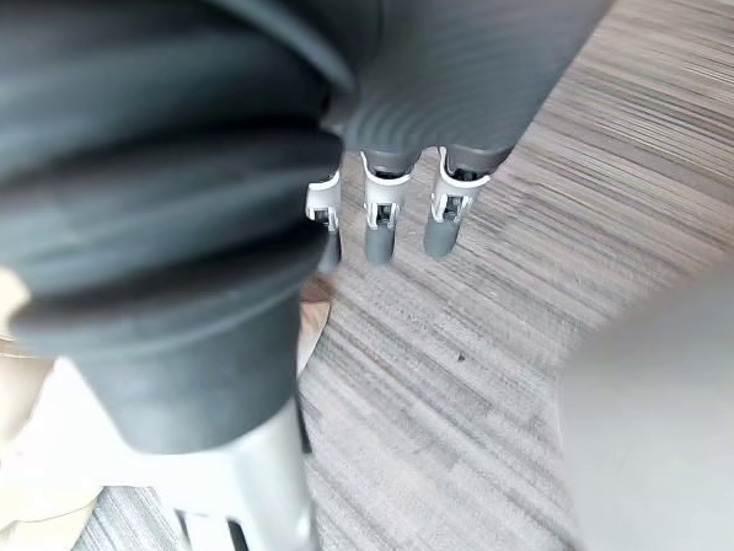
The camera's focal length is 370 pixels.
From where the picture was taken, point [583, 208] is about 543 mm away.
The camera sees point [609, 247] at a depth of 526 mm.
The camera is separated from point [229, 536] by 66 mm.
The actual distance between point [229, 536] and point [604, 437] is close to 109 mm.
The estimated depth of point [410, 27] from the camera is 63 mm.
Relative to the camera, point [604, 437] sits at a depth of 114 mm.
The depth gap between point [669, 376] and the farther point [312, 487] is 575 mm.
